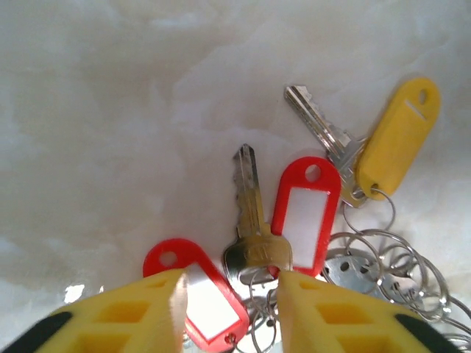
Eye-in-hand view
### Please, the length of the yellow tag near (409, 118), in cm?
4.9 cm.

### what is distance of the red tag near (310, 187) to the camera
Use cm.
10.5 cm.

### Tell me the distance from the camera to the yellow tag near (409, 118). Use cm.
10.7 cm.

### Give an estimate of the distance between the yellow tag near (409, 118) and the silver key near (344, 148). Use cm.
2.8 cm.

